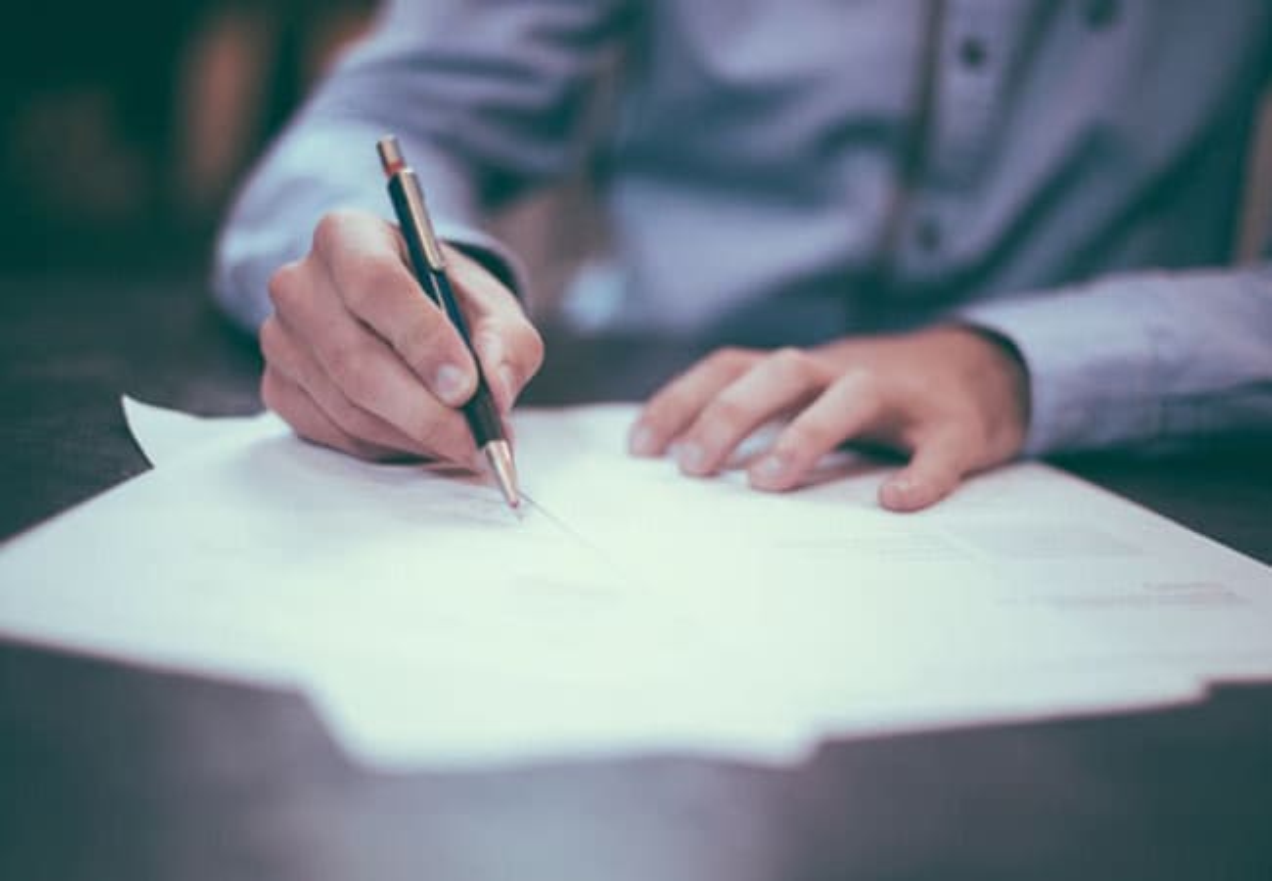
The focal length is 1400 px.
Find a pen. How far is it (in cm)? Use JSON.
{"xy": [447, 300], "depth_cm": 46.4}
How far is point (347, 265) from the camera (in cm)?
44.9
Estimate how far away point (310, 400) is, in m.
0.478
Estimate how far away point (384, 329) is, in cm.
44.5
